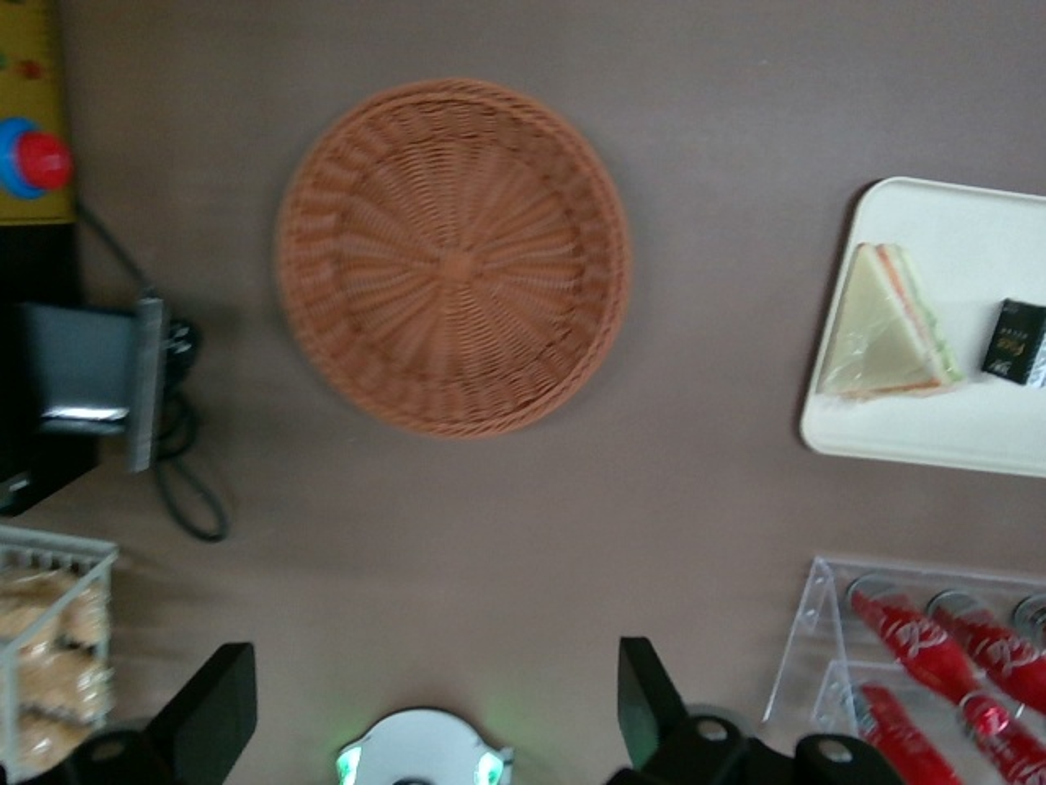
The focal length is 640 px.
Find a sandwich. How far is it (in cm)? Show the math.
Position in the image: (889, 322)
Edge pixels: (889, 244), (889, 394)
Apparent span = 394 - 244 = 150 px
Actual span ≈ 14.2 cm
Distance from the camera = focal length × actual span / apparent span = 640 × 14.2 / 150 = 60.6 cm
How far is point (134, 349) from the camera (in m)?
0.532
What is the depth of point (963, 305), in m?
0.601
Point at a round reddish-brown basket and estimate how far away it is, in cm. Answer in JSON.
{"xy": [453, 259], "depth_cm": 56.6}
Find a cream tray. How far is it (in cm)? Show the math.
Position in the image: (963, 429)
Edge pixels: (920, 463), (950, 185)
Apparent span = √((950 - 920)² + (463 - 185)²) = 280 px
Actual span ≈ 27.1 cm
Distance from the camera = focal length × actual span / apparent span = 640 × 27.1 / 280 = 61.9 cm
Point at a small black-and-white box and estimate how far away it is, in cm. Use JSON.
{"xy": [1020, 342], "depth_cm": 57.7}
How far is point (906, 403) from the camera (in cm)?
63.0
